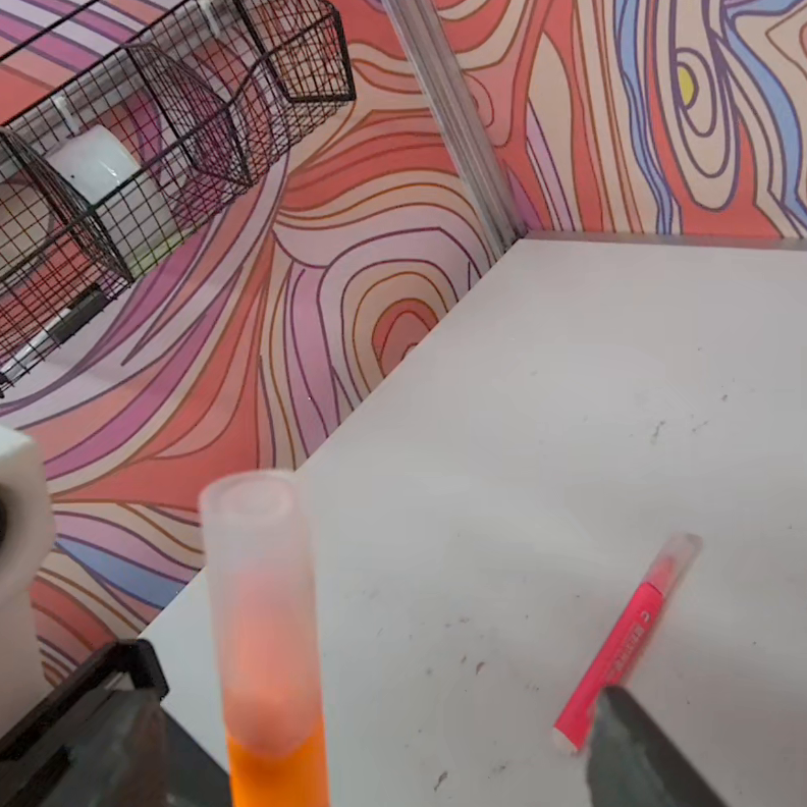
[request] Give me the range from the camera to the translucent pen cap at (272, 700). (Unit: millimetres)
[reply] approximately 106 millimetres
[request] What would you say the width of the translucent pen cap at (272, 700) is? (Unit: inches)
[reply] approximately 0.7 inches
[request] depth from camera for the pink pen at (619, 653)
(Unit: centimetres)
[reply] approximately 38.5 centimetres
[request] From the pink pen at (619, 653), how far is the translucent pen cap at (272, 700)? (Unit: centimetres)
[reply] approximately 33.9 centimetres
